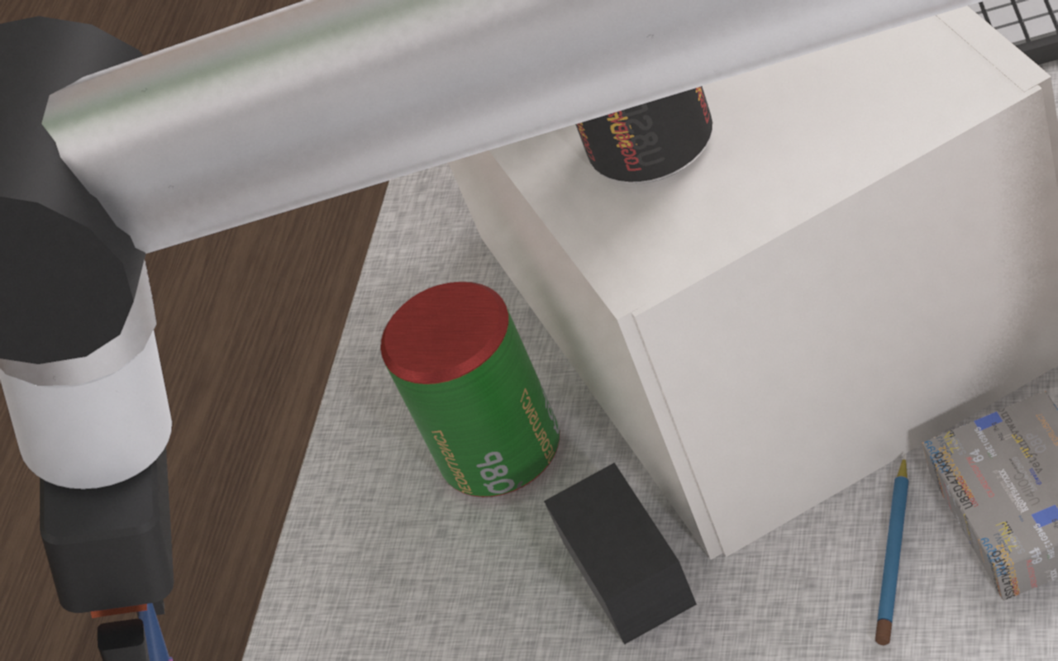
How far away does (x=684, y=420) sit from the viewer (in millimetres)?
1051

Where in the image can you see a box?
[1005, 490]

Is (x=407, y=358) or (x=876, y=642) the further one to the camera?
(x=407, y=358)

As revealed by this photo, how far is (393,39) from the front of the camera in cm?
68.7

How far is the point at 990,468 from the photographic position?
3.554 ft

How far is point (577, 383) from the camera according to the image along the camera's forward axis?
124.6 cm

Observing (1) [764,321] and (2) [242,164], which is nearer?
(2) [242,164]

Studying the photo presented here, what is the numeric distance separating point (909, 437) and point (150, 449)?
454mm

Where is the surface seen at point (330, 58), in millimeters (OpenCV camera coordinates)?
(-66, -90, 696)

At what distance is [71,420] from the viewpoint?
32.43 inches

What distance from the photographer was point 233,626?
91.89 inches

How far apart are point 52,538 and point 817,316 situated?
40.3 cm

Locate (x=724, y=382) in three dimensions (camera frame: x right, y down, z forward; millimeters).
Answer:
(97, 26, 1047)

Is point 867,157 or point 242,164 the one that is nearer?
point 242,164

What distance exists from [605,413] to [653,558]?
0.150 metres

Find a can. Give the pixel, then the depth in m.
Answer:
(471, 388), 1.137 m

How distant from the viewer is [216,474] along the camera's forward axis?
2500mm

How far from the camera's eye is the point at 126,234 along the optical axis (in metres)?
0.747

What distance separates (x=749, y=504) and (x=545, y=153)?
0.701 feet
